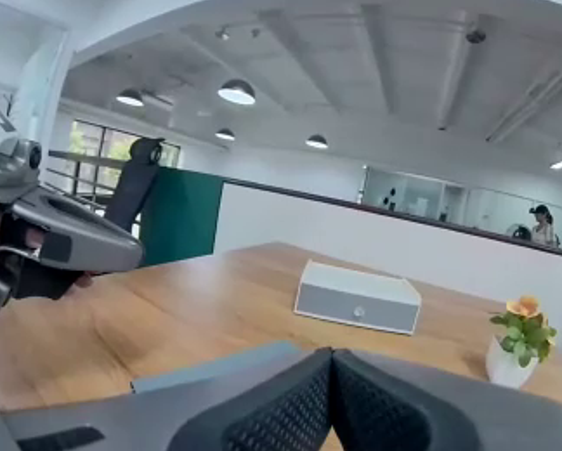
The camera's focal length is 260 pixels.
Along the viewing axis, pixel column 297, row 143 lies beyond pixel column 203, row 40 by 2.28 m.
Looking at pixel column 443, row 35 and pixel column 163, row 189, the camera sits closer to pixel column 163, row 189.
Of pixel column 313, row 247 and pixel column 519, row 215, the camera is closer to pixel column 313, row 247.
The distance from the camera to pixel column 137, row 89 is 5.16 m.
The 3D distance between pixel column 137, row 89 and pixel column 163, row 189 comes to 5.15 m.
